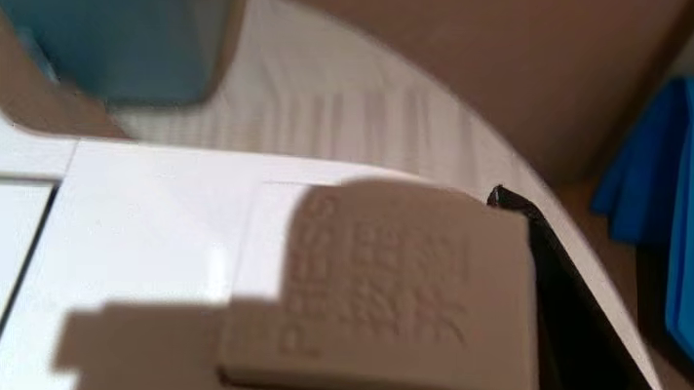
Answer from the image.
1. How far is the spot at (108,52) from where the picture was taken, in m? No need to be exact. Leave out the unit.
0.27
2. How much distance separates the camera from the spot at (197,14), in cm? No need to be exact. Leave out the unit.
27
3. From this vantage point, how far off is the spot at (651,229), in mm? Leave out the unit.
534
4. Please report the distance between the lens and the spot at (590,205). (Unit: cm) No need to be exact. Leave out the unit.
64
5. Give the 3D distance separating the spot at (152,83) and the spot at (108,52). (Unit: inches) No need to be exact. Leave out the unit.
1
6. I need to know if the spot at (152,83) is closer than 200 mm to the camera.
No.
